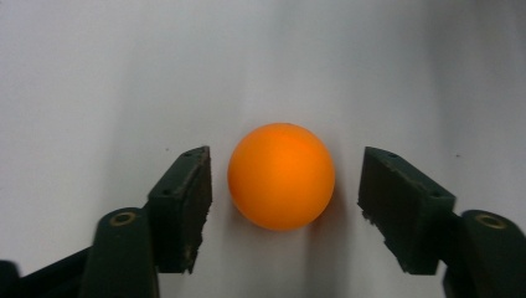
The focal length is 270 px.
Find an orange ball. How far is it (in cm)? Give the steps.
Location: (279, 167)
Endpoints: (281, 123), (281, 230)
Size in the image = 230 - 123 = 107 px
Physical size: about 3.8 cm
Distance from the camera = focal length * physical size / size in the image = 270 * 3.8 / 107 = 9.6 cm
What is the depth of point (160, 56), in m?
0.150
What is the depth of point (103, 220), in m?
0.063
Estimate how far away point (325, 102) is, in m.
0.136
